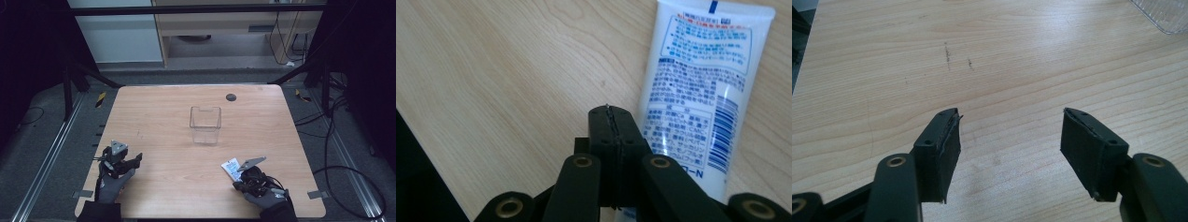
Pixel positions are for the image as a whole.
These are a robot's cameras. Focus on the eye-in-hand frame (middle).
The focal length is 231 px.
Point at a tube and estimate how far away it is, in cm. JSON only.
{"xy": [703, 84], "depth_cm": 10.3}
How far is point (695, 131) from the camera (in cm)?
9.4
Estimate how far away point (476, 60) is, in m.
0.155
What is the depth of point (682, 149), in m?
0.092
